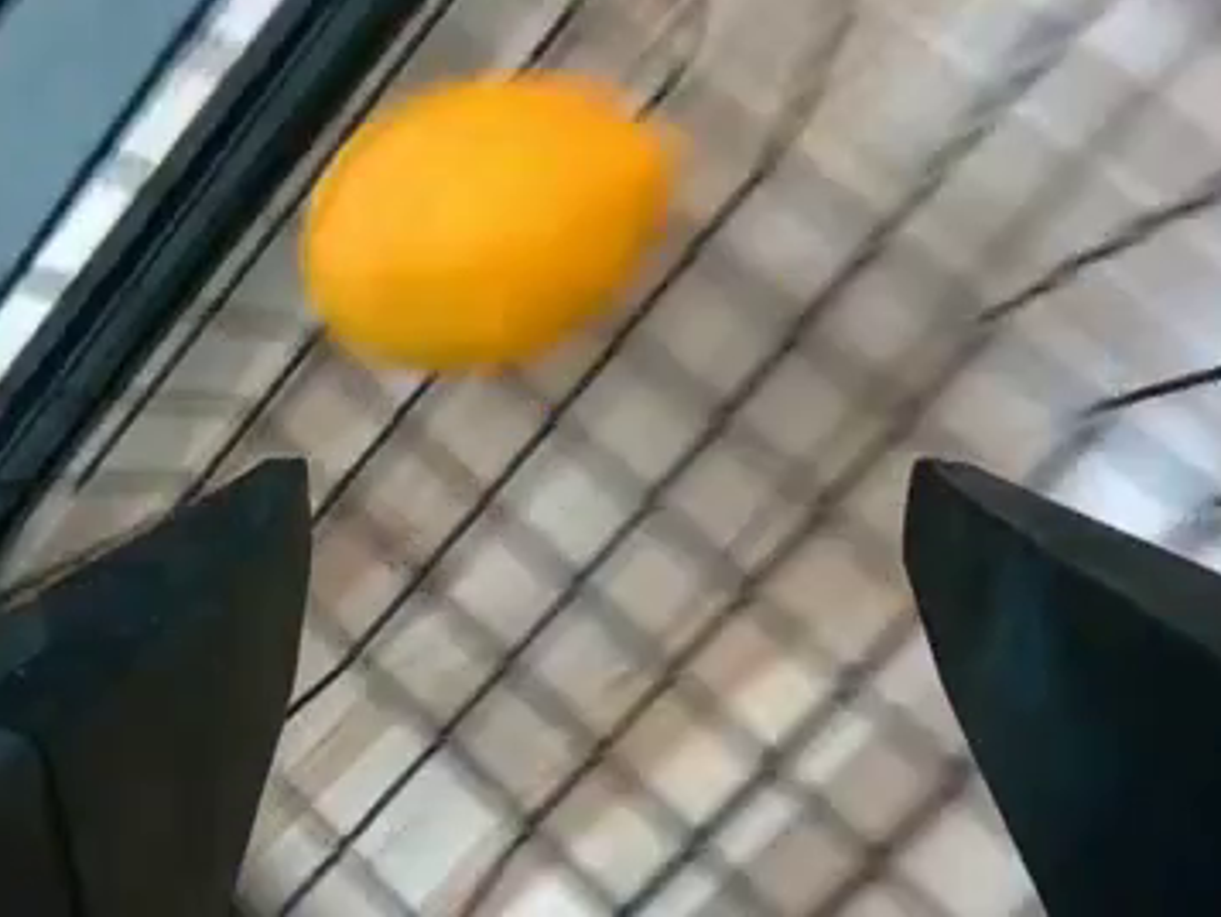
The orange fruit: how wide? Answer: The estimated width of the orange fruit is 6.9 centimeters.
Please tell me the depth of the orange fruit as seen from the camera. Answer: As far as I can tell, the orange fruit is 20.2 centimeters from the camera.
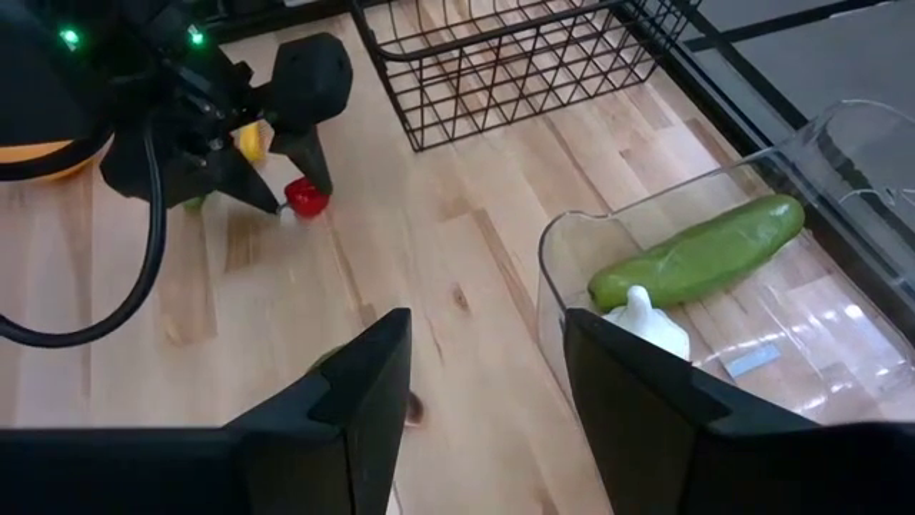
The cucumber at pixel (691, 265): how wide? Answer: The estimated width of the cucumber at pixel (691, 265) is 4.4 centimeters.
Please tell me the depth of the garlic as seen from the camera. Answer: As far as I can tell, the garlic is 26.6 centimeters from the camera.
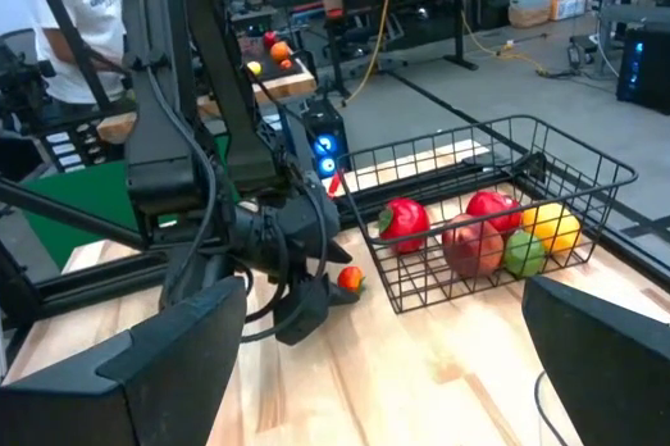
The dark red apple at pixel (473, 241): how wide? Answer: The estimated width of the dark red apple at pixel (473, 241) is 6.6 centimeters.
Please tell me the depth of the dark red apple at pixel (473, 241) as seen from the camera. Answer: As far as I can tell, the dark red apple at pixel (473, 241) is 46.0 centimeters from the camera.
